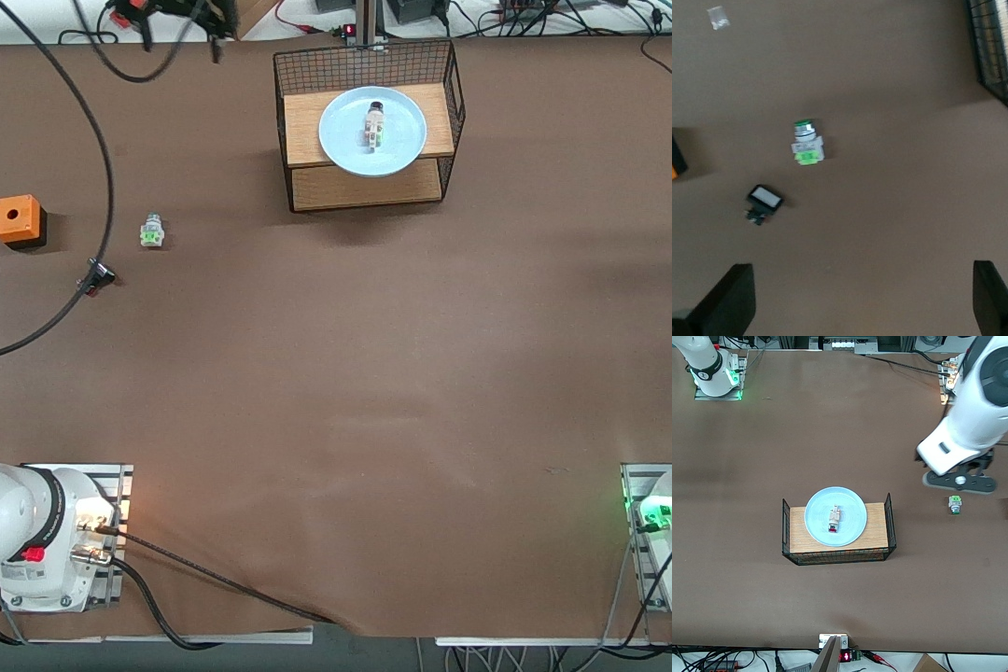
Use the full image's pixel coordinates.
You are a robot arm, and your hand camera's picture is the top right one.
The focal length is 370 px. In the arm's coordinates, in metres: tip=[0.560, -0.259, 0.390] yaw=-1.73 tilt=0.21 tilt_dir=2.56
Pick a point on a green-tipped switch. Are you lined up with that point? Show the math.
Green-tipped switch: pixel (807, 142)
Where the gripper would land: (905, 97)
Gap right in the image: about -0.145 m
Gap up in the image: about -0.061 m
Image right, in the arm's axes = (cos(yaw), sin(yaw)) = (cos(-1.73), sin(-1.73)) = (-0.159, -0.987)
Image up, in the arm's axes = (-sin(yaw), cos(yaw)) = (0.987, -0.159)
Move = gap right * image right + gap up * image up = -0.145 * (-0.159, -0.987) + (-0.061) * (0.987, -0.159) = (-0.037, 0.153) m
Target = tip + move = (0.560, -0.259) + (-0.037, 0.153) = (0.523, -0.106) m
Distance to move = sqrt((-0.037)^2 + 0.153^2) = 0.157 m
Lined up (within 0.02 m)? 0.157 >= 0.02, so no
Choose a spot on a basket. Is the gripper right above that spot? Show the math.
Basket: pixel (1001, 59)
Where the gripper would land: (905, 97)
Gap right in the image: about 0.100 m
Gap up in the image: about 0.069 m
Image right, in the arm's axes = (cos(yaw), sin(yaw)) = (cos(-1.73), sin(-1.73)) = (-0.159, -0.987)
Image up, in the arm's axes = (-sin(yaw), cos(yaw)) = (0.987, -0.159)
Move = gap right * image right + gap up * image up = 0.100 * (-0.159, -0.987) + 0.069 * (0.987, -0.159) = (0.052, -0.110) m
Target = tip + move = (0.560, -0.259) + (0.052, -0.110) = (0.612, -0.369) m
Distance to move = sqrt(0.052^2 + (-0.110)^2) = 0.122 m
Lined up (within 0.02 m)? 0.122 >= 0.02, so no
